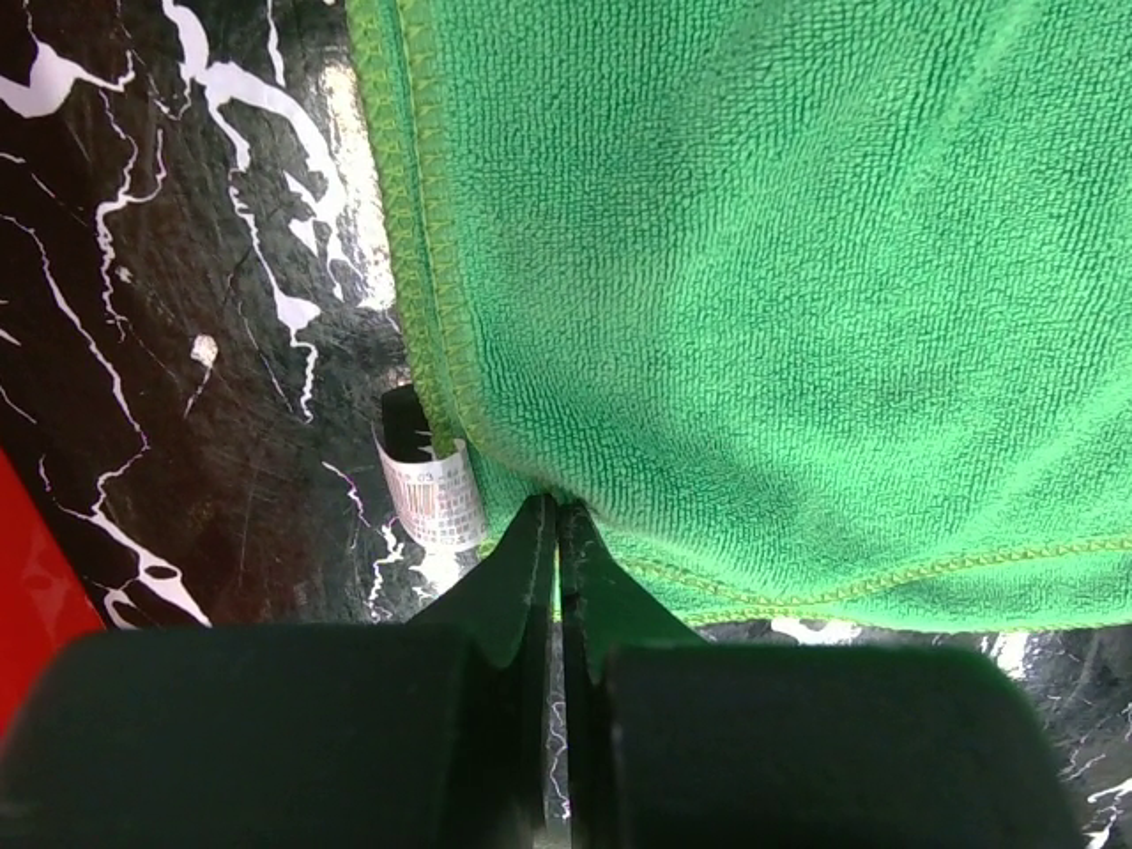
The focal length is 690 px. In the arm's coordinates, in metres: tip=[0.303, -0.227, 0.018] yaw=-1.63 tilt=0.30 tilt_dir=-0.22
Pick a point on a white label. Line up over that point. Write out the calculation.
White label: pixel (430, 490)
Spot straight below the gripper: (559, 513)
Gap right in the picture: about -0.027 m
Gap up in the picture: about 0.009 m
Picture right, in the arm's axes = (cos(yaw), sin(yaw)) = (cos(-1.63), sin(-1.63)) = (-0.059, -0.998)
Picture up, in the arm's axes = (-sin(yaw), cos(yaw)) = (0.998, -0.059)
Move = gap right * picture right + gap up * picture up = -0.027 * (-0.059, -0.998) + 0.009 * (0.998, -0.059) = (0.011, 0.026) m
New position = tip + move = (0.303, -0.227) + (0.011, 0.026) = (0.314, -0.201) m
Distance to move = sqrt(0.011^2 + 0.026^2) = 0.028 m
Already lined up (within 0.02 m)? 0.028 >= 0.02, so no
